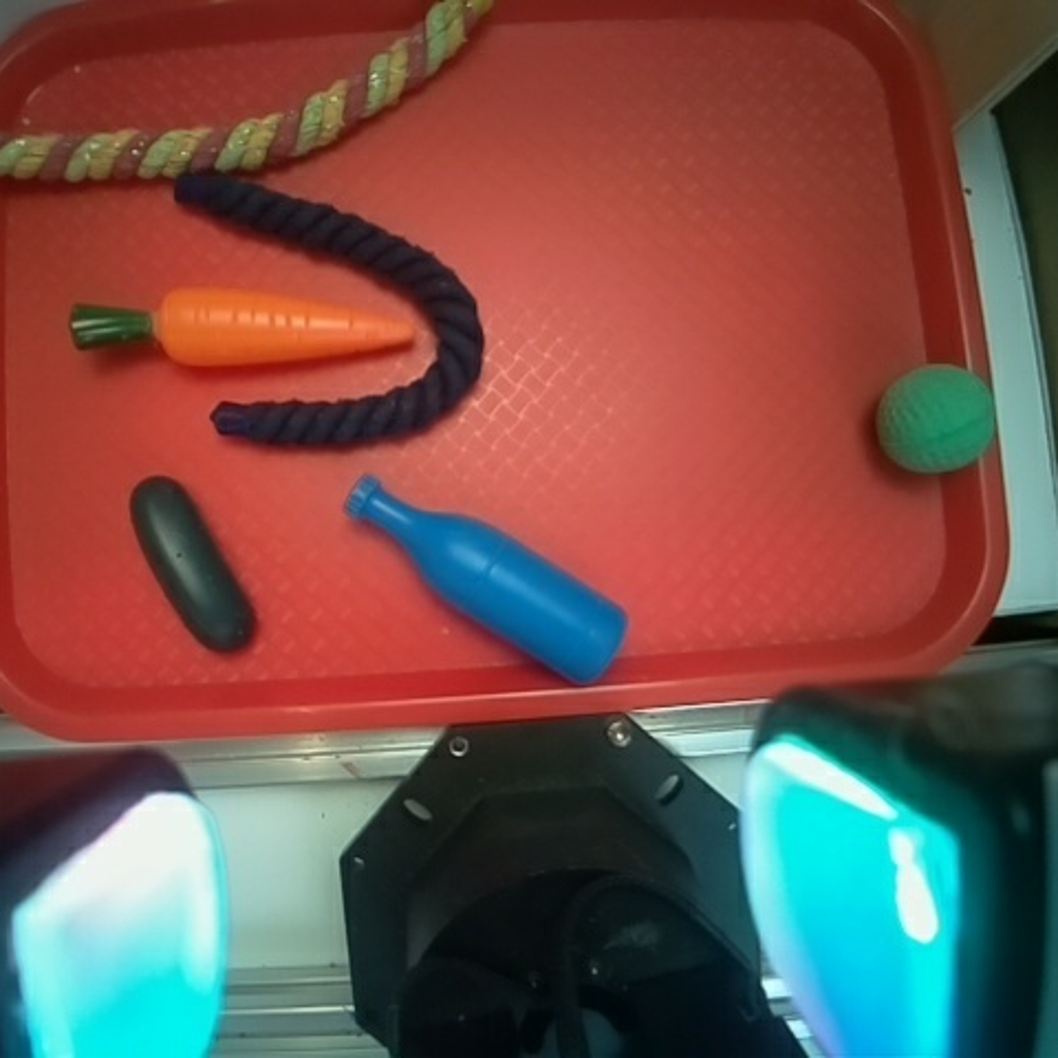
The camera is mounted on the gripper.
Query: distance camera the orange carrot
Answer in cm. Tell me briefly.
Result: The orange carrot sits about 26.8cm away.
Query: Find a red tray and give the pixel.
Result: (704, 265)
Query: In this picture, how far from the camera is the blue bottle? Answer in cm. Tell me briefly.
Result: That's 25.9cm.
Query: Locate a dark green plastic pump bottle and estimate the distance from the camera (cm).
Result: There isn't a dark green plastic pump bottle in this view.
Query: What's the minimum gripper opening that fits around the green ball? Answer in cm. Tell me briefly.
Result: Somewhere near 4.1cm.
